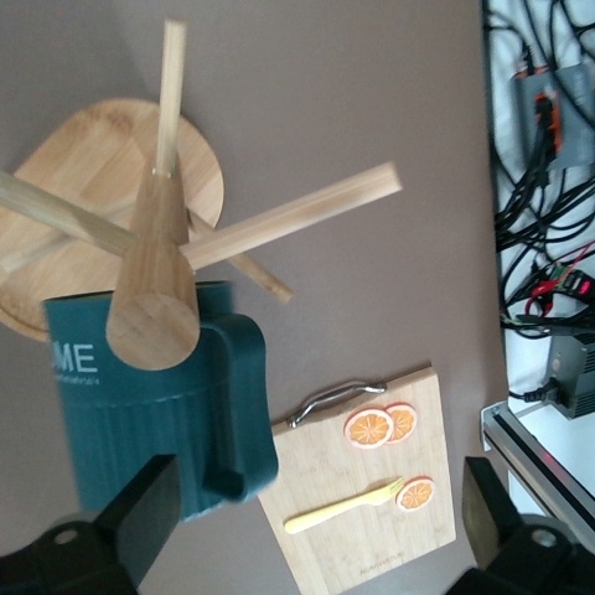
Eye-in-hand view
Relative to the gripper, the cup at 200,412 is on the left.
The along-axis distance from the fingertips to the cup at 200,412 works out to 14 mm.
